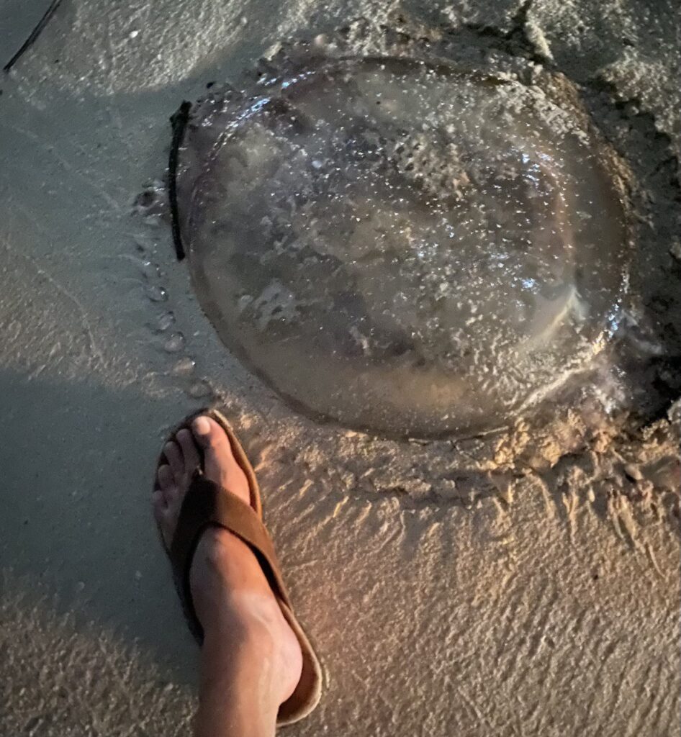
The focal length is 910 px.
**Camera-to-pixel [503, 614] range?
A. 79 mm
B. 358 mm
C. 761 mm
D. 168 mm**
C. 761 mm

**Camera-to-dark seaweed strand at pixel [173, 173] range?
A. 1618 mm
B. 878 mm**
B. 878 mm

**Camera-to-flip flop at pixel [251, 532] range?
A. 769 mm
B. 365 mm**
A. 769 mm

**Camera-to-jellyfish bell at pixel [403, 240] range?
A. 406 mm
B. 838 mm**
B. 838 mm

